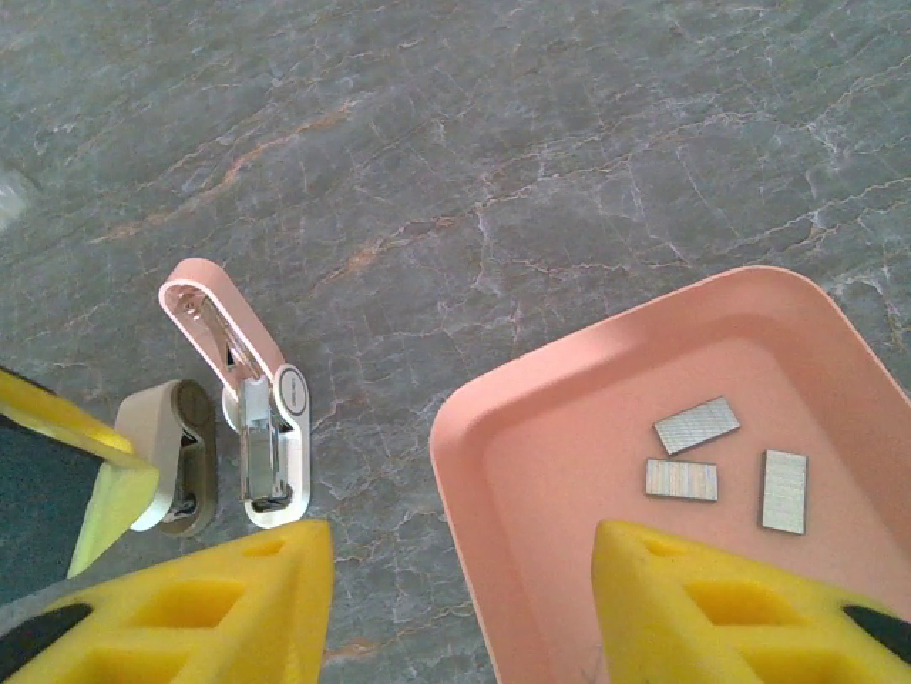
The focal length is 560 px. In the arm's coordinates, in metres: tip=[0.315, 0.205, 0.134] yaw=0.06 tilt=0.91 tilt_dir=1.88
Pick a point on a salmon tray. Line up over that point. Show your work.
Salmon tray: pixel (570, 470)
Spot straight below the gripper: (562, 565)
Error right in the image ≈ 0.005 m
Error up in the image ≈ 0.033 m
Image right, in the arm's axes = (cos(yaw), sin(yaw)) = (cos(0.06), sin(0.06)) = (0.998, 0.060)
Image up, in the arm's axes = (-sin(yaw), cos(yaw)) = (-0.060, 0.998)
Move = error right * image right + error up * image up = 0.005 * (0.998, 0.060) + 0.033 * (-0.060, 0.998) = (0.003, 0.033) m
New position = tip + move = (0.315, 0.205) + (0.003, 0.033) = (0.318, 0.238) m
Length of the move = sqrt(0.003^2 + 0.033^2) = 0.033 m
Already lined up (within 0.02 m)? 0.033 >= 0.02, so no
